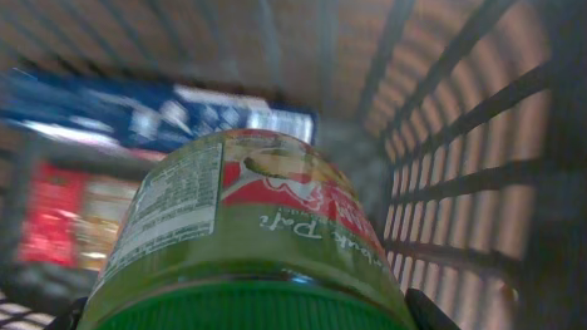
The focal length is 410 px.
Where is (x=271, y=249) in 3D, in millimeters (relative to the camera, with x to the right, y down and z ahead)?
(-4, 13, 65)

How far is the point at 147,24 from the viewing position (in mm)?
269

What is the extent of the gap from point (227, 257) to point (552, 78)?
138mm

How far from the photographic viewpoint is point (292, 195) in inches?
3.02

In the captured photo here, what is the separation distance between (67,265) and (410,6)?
0.341 m

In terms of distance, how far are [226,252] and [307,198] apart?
0.020 metres

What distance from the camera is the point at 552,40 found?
5.80 inches

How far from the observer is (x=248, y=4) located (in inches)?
8.93

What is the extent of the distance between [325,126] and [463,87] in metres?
0.161

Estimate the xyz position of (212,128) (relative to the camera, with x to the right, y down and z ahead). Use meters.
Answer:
(-0.060, -0.027, 0.297)

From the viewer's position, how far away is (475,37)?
187 millimetres

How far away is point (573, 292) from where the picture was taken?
12.8cm

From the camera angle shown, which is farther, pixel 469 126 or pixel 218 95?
pixel 218 95

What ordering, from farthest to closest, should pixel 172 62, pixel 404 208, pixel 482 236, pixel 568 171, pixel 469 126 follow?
pixel 172 62 > pixel 404 208 > pixel 469 126 > pixel 482 236 > pixel 568 171

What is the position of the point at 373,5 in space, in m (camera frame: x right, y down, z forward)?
(0.039, -0.079, 0.206)

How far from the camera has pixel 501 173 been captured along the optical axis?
178 millimetres

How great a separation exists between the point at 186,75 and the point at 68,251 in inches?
7.47

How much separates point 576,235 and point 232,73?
0.789 ft

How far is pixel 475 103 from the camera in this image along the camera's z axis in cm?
20.3

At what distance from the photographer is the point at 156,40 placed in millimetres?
287

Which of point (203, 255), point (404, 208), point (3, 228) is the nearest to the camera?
point (203, 255)

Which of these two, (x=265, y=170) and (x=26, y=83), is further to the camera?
(x=26, y=83)

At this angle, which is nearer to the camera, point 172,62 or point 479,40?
point 479,40
